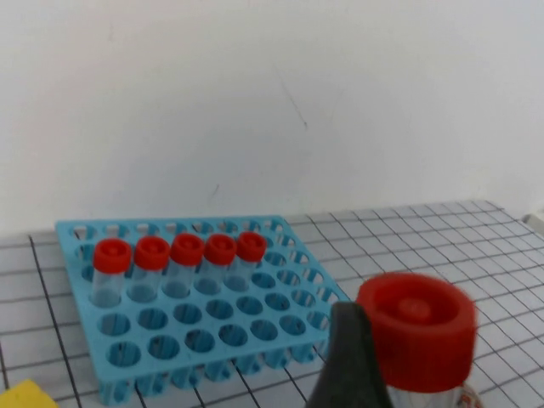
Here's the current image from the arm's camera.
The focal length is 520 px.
Relative to the camera, the rack located at (76,229) sits at a depth of 547 millimeters.
Seen from the camera, the surface at (40,17) lies at a depth of 462 millimeters.
Out of the surface at (194,339) and the surface at (334,130), the one further from the camera is the surface at (334,130).
Going straight from the surface at (40,17) to the rack located at (76,229) covers 210 millimeters.
Looking through the camera, the surface at (148,108) is about 563 millimeters away.
